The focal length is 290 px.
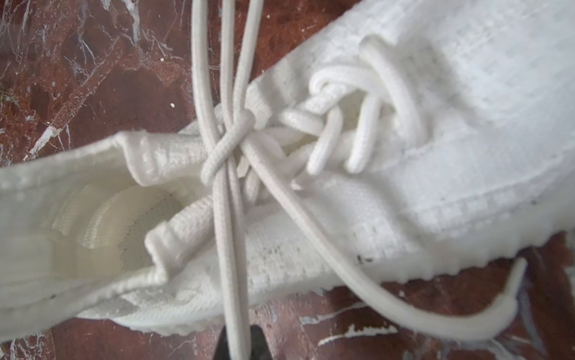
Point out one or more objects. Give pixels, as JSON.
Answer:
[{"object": "thin white laces", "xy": [228, 143]}]

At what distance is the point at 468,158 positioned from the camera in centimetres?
8.9

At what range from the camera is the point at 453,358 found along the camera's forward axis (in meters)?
0.116

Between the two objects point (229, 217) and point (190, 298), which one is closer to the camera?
point (229, 217)

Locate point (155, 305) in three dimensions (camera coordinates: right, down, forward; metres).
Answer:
(-0.052, 0.046, 0.109)

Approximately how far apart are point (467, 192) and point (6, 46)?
37.5 centimetres

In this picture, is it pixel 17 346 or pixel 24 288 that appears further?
pixel 17 346

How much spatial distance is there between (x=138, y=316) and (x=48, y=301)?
0.143 ft

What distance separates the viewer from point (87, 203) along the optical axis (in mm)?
96

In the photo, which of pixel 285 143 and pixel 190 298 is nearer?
pixel 285 143

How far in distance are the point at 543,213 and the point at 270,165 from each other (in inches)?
2.98

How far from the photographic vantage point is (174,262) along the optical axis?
0.075 metres

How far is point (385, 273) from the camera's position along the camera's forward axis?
0.103 m

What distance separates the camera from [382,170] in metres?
0.093

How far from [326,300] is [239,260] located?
0.220 ft

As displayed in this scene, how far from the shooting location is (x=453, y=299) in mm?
118

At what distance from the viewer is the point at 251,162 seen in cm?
7.7

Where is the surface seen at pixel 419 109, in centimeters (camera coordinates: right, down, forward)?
(3.4, -1.8, 8.5)
